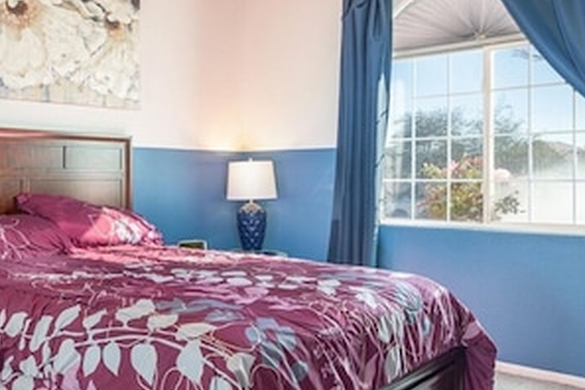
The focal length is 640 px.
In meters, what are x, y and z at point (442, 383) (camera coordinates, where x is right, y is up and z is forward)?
(0.62, -0.80, 2.79)

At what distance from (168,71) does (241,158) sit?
39.7 inches

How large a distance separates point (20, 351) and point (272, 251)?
328 centimetres

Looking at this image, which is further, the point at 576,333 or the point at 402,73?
the point at 402,73

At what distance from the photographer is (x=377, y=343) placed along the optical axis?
86.6 inches

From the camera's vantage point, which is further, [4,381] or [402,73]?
[402,73]

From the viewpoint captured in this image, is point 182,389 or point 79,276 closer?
point 182,389

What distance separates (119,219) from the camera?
3.70 metres

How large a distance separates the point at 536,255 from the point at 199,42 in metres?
2.79

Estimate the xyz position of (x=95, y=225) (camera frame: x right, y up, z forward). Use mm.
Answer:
(-1128, -172, 3507)

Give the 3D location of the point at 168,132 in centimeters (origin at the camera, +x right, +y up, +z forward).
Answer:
(-93, 46, 471)

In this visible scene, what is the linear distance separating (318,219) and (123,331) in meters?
3.28

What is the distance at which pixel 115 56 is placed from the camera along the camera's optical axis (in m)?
4.19

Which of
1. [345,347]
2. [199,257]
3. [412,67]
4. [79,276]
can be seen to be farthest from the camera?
[412,67]

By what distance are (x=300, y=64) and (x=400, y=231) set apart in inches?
59.6

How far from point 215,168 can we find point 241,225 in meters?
0.52

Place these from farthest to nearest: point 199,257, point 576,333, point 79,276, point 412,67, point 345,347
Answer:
point 412,67 → point 576,333 → point 199,257 → point 79,276 → point 345,347

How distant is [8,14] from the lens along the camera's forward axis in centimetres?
353

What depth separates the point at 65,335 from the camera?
1942 mm

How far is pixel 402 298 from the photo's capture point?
2.53 metres

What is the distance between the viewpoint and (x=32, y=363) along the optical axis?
6.50ft

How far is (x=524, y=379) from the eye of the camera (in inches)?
164

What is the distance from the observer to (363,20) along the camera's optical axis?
4.75 m
